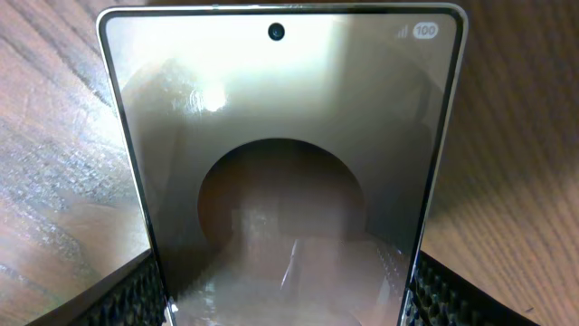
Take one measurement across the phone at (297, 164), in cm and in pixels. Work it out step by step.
True size ≈ 8.2 cm
Endpoints: (131, 164), (437, 164)
Size in pixels = 437 - 131 = 306 px
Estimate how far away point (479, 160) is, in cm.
9.8
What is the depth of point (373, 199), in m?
0.08
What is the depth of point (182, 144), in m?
0.08
